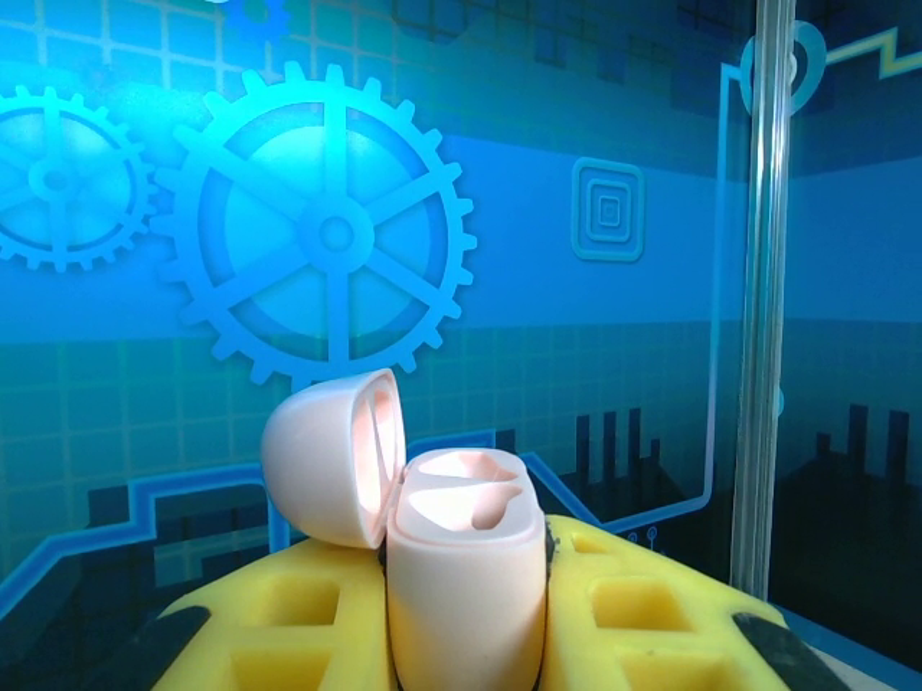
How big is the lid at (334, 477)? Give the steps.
Physical size: about 2.2 cm
Endpoints: (334, 380), (334, 543)
Size in the image = 543 - 380 = 163 px
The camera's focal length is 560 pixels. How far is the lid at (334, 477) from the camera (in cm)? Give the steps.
Depth = focal length * physical size / size in the image = 560 * 2.2 / 163 = 7.6 cm
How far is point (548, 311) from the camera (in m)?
0.62
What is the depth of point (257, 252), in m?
0.47
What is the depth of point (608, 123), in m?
0.65
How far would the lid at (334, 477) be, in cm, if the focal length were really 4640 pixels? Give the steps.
Depth = focal length * physical size / size in the image = 4640 * 2.2 / 163 = 62.6 cm
